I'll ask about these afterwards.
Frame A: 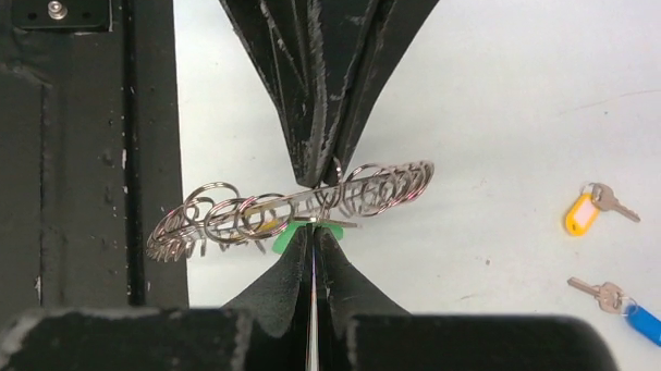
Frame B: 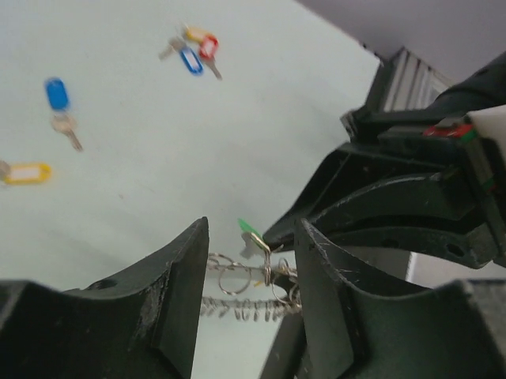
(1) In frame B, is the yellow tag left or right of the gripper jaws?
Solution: Left
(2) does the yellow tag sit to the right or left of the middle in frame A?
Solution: Right
